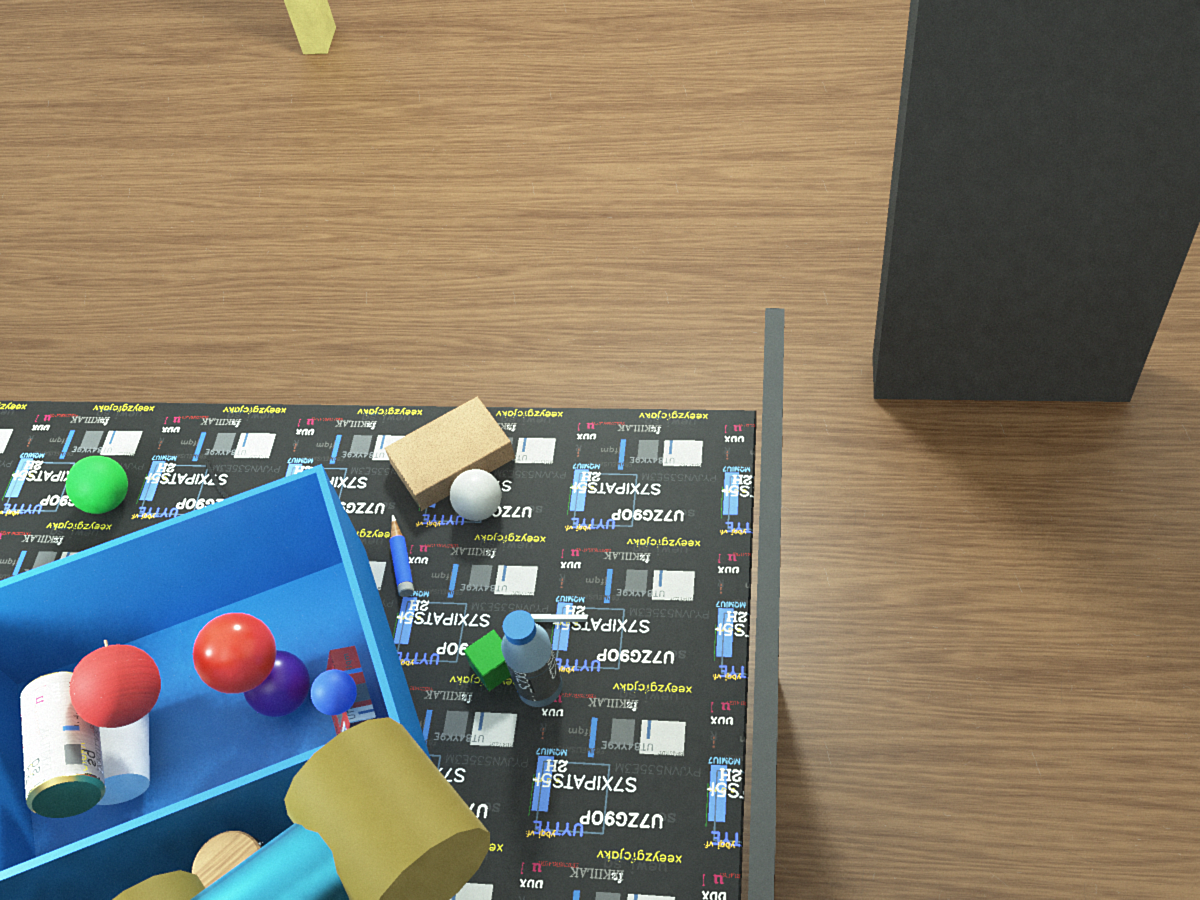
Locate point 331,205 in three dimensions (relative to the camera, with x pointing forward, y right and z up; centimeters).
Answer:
(283.4, -59.6, 54.3)

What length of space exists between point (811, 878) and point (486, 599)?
0.83 meters

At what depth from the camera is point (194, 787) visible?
4.190 feet

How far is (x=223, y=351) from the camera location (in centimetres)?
262.0

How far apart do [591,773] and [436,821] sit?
39.2 cm

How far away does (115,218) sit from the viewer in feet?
9.47

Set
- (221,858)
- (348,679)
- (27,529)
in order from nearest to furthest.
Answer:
(221,858) < (348,679) < (27,529)

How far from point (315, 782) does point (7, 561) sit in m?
0.75

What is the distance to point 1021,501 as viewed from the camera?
222.0 cm

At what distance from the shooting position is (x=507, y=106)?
2.96 metres

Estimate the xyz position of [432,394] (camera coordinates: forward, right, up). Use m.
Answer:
(2.497, -0.328, 0.109)

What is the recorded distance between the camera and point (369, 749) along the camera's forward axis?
904 mm

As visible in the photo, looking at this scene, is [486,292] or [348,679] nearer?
[348,679]

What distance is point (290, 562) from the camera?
54.16 inches

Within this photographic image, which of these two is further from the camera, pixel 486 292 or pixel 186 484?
pixel 486 292

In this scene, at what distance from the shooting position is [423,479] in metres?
1.42

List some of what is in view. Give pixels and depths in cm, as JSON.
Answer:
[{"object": "bottle", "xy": [530, 660], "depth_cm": 120.9}]

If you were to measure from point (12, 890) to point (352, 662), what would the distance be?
13.83 inches
